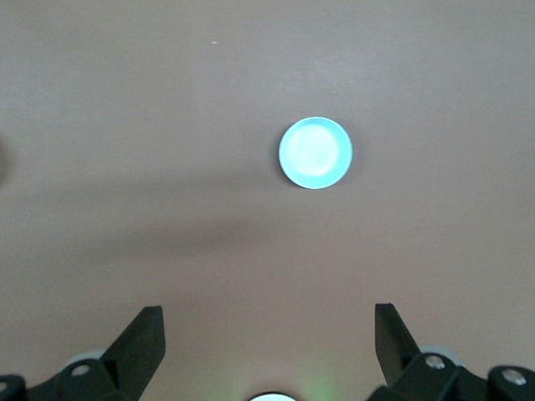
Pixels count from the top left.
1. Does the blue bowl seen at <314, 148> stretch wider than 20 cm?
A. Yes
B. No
B
